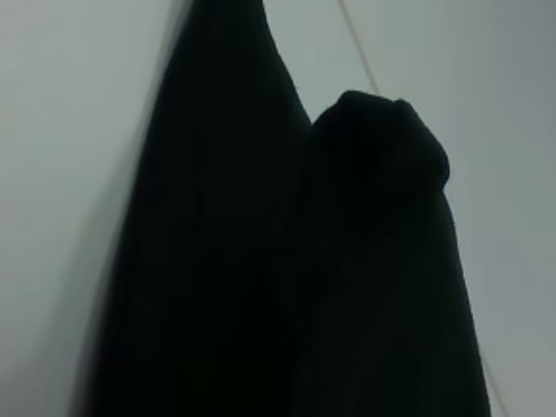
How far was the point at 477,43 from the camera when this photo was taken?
54.2cm

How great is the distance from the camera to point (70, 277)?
0.633 ft

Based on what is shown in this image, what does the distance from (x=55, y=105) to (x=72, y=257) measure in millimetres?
27

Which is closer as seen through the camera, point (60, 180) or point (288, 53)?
point (60, 180)

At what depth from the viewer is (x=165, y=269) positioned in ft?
0.707

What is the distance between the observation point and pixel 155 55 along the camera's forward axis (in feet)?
0.783

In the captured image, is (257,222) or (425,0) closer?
(257,222)

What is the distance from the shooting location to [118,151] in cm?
21.7

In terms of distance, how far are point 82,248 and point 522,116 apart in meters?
0.444

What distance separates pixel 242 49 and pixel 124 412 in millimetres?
99

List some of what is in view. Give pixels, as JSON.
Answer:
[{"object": "shirt", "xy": [311, 377]}]

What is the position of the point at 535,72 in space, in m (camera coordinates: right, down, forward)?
(0.141, -0.075, 0.666)

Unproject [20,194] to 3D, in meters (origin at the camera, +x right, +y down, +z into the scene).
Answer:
(-0.041, -0.002, 0.184)

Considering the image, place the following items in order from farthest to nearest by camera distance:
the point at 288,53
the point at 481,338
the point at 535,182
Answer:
the point at 535,182 → the point at 481,338 → the point at 288,53

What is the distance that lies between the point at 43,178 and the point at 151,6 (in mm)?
64

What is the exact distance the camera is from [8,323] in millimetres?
174

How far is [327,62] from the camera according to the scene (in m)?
0.341

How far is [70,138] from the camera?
202 mm
